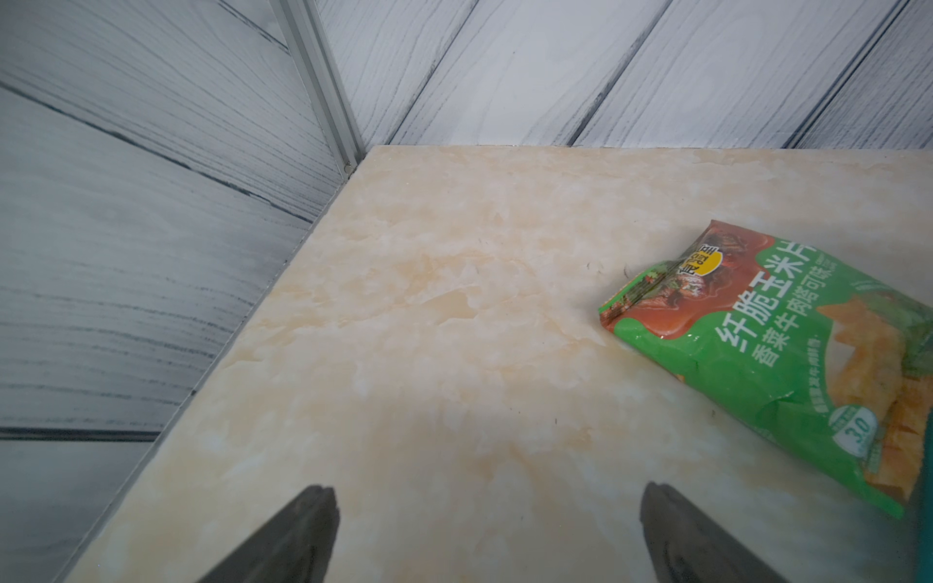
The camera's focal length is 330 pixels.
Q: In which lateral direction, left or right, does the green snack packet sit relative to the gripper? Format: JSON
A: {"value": "right"}
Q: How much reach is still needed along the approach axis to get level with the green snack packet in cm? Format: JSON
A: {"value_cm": 6.3}
